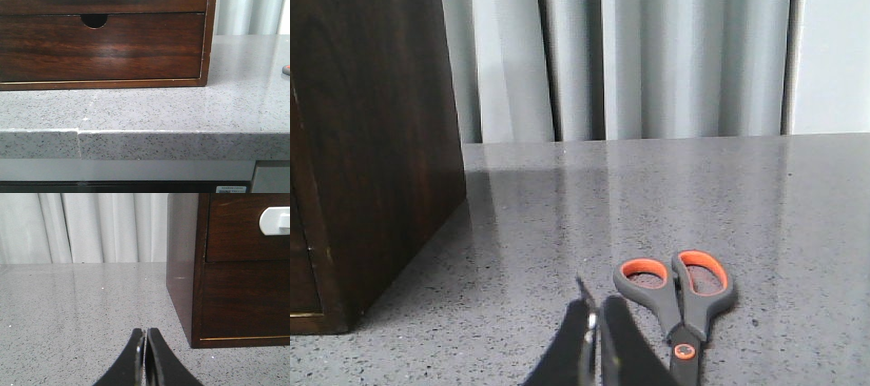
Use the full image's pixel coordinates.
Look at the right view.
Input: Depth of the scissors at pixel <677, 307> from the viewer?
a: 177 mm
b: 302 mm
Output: b: 302 mm
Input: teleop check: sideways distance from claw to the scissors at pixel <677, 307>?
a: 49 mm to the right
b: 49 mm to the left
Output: a: 49 mm to the right
